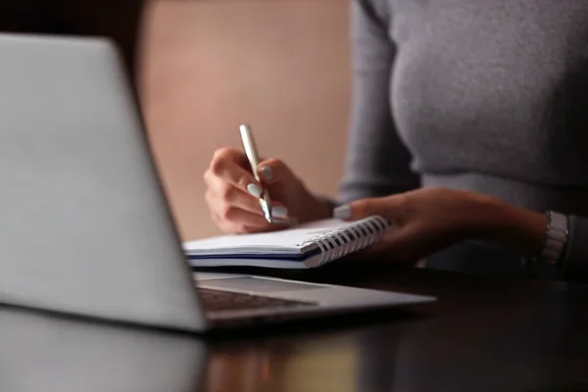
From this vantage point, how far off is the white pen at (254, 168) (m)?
1.580 meters.

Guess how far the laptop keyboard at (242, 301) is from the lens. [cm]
120.3 centimeters.

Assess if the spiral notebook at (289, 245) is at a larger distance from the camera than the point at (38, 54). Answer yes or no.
Yes.

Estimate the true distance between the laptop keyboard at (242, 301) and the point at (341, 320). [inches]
3.6 inches.

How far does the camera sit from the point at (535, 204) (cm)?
191.6 centimeters.

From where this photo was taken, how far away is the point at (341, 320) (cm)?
120.8 centimeters.

